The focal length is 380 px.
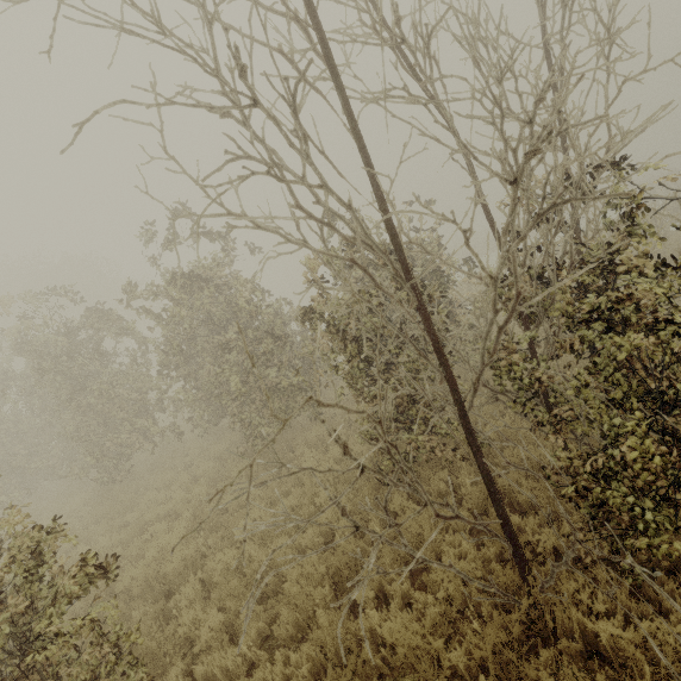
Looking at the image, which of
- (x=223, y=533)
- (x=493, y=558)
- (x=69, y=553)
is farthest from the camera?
(x=69, y=553)

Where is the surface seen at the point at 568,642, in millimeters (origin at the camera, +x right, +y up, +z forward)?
(2175, -2873, 3774)

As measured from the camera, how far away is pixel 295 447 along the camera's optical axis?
418 inches

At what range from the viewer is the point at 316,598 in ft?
17.6

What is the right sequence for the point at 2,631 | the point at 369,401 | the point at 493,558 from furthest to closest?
the point at 369,401
the point at 493,558
the point at 2,631

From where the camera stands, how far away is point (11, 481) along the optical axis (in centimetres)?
1412

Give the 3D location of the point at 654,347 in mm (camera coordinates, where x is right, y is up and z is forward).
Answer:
(2429, -45, 2986)

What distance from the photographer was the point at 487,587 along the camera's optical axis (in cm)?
416

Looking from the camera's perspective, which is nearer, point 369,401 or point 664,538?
point 664,538

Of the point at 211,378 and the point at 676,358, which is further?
the point at 211,378

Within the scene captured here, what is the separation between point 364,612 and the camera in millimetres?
5309

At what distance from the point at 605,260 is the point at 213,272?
340 inches

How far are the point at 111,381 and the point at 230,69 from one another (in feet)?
39.4

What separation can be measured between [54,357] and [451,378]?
12.6m

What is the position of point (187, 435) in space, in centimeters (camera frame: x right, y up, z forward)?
(-609, -374, 1522)

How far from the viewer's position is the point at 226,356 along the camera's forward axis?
960 centimetres

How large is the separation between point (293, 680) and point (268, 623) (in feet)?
4.56

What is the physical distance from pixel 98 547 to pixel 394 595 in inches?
307

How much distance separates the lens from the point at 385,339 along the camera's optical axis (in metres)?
6.16

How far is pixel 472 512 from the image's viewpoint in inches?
247

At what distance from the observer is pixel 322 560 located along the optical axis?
5.77m

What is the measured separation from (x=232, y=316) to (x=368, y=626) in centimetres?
766

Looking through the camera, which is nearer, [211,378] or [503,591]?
[503,591]
